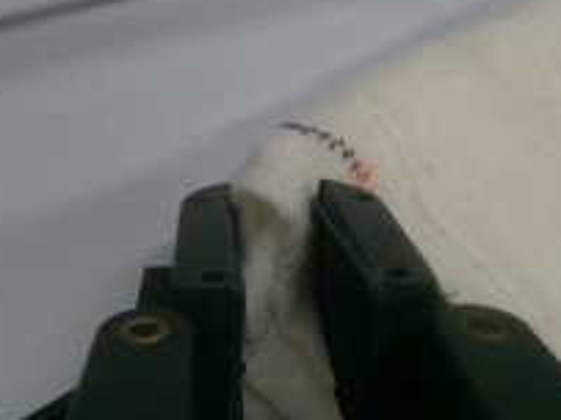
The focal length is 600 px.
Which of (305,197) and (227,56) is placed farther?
(227,56)

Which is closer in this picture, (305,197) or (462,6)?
(305,197)

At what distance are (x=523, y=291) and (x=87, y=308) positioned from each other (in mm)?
74

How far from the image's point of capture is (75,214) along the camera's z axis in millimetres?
111

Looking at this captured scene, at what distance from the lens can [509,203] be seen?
0.108 m

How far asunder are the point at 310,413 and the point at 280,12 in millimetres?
98

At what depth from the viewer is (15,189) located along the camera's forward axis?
109mm

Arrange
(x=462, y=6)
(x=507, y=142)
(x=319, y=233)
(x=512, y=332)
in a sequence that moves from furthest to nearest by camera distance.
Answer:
(x=462, y=6), (x=507, y=142), (x=319, y=233), (x=512, y=332)

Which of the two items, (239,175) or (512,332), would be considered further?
(239,175)

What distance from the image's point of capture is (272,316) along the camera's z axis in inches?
3.60

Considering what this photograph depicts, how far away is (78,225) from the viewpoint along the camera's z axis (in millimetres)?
110

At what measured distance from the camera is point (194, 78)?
131 mm

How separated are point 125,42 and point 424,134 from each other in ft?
0.220

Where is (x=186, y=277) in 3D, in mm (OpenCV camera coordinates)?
(-12, 8, 73)

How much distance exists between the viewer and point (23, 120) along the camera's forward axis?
11.5 centimetres

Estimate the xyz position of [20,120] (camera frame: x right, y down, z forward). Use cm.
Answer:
(-5.2, -1.8, 11.5)

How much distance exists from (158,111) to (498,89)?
68 mm

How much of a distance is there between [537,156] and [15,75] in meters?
0.103

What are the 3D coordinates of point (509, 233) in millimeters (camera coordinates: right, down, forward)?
(38, 4, 106)

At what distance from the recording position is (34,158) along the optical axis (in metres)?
0.113

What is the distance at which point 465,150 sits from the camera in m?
0.110

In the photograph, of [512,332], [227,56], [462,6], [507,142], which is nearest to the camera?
[512,332]

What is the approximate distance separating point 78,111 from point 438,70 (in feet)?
0.234
